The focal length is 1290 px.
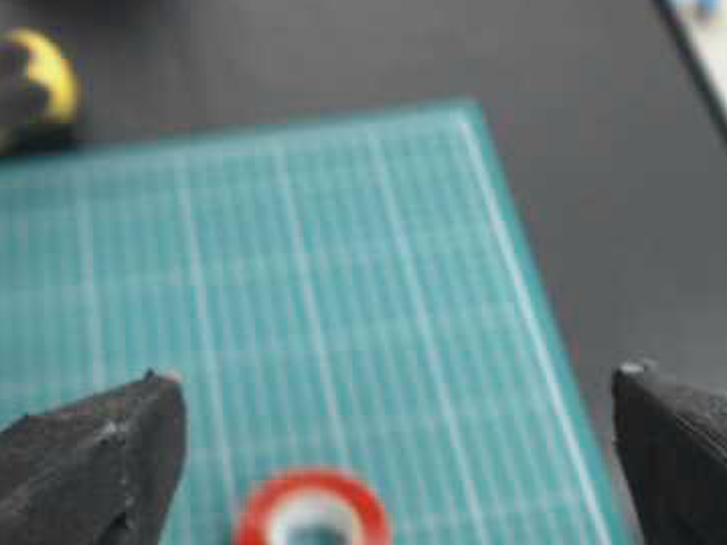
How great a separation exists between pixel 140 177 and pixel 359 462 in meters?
0.20

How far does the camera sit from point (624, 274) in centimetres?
62.0

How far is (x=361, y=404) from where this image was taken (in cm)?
57.4

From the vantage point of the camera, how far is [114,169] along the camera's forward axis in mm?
667

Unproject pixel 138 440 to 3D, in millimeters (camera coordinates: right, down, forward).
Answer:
(-25, 18, 142)

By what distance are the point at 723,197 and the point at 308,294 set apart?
0.22 metres

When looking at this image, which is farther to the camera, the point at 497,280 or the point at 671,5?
the point at 671,5

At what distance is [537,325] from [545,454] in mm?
71

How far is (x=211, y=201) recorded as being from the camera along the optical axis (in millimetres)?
652

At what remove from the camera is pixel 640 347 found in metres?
0.59

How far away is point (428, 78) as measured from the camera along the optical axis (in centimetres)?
70.8

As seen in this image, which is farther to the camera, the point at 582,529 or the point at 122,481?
the point at 582,529

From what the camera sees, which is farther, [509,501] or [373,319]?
[373,319]

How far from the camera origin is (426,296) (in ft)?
2.01

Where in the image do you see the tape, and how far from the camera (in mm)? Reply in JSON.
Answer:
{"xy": [312, 543], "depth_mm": 525}

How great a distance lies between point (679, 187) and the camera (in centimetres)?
65.7

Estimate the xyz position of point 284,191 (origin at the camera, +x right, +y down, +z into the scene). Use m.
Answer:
(-0.040, -0.041, 0.656)

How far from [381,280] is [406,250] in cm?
2.3
